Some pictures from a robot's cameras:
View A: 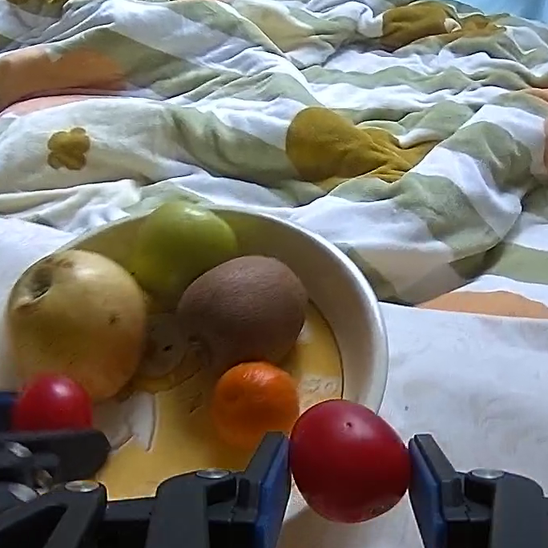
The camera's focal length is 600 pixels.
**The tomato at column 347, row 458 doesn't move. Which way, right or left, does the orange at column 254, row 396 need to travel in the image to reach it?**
Right

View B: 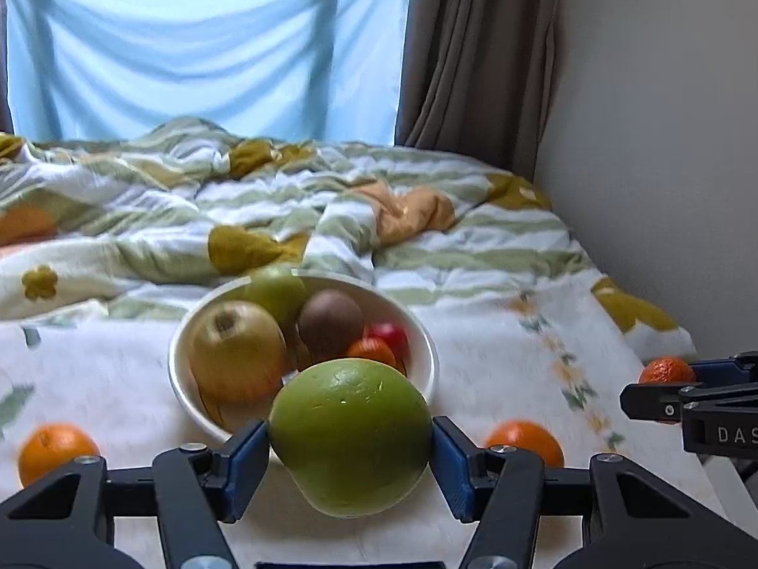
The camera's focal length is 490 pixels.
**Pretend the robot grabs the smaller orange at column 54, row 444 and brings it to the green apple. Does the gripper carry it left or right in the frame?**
Right

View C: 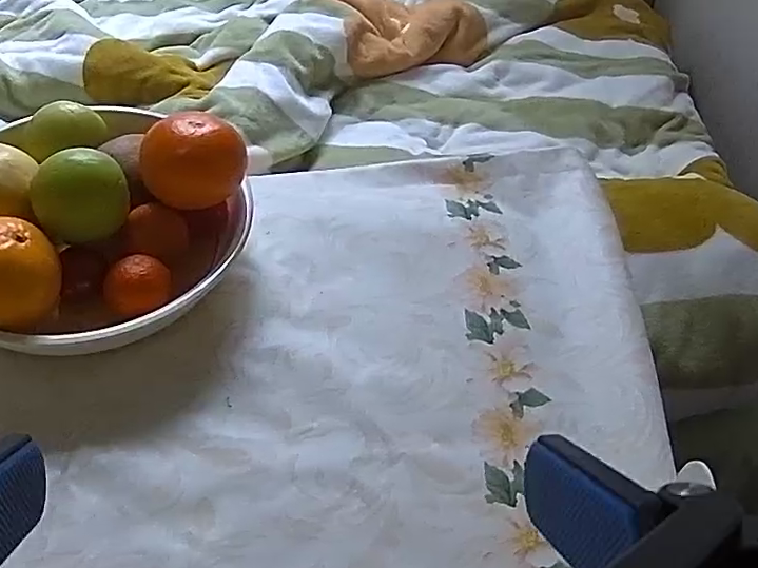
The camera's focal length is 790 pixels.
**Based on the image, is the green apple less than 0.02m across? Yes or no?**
No

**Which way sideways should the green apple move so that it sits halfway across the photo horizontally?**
Right

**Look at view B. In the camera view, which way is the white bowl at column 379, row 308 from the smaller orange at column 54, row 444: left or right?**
Right

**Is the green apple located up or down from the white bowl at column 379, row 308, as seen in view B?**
Down

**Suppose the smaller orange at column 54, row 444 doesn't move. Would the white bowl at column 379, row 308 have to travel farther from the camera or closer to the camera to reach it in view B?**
Closer

